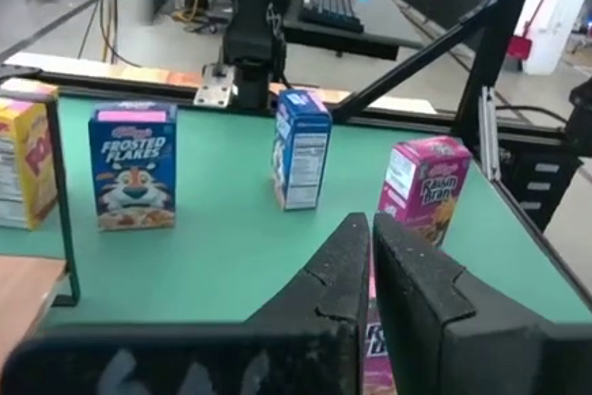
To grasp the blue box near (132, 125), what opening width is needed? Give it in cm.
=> Approximately 7 centimeters
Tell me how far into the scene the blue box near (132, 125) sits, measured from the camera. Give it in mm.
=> Approximately 382 millimeters
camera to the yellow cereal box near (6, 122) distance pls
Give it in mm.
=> Approximately 355 millimeters
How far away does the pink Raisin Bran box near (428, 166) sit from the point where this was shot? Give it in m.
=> Approximately 0.42 meters
